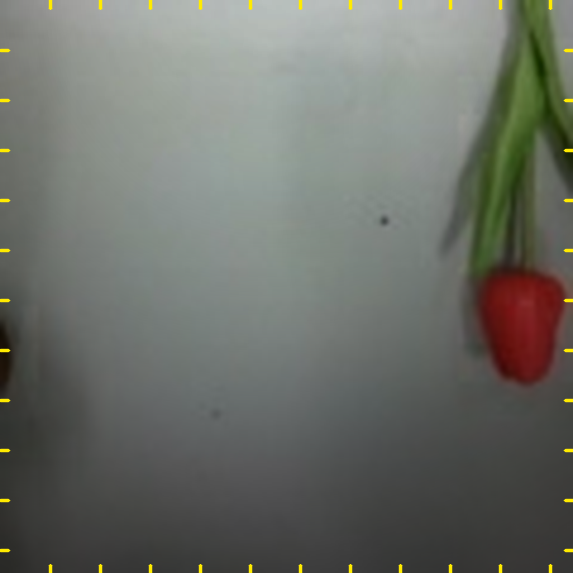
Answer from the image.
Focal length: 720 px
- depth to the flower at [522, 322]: 281 mm.
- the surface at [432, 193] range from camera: 293 mm.
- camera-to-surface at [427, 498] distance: 356 mm.
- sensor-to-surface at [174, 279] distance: 314 mm.
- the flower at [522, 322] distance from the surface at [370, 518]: 139 mm.
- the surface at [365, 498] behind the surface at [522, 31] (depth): 93 mm.
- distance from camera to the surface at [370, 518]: 363 mm.
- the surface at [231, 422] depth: 343 mm.
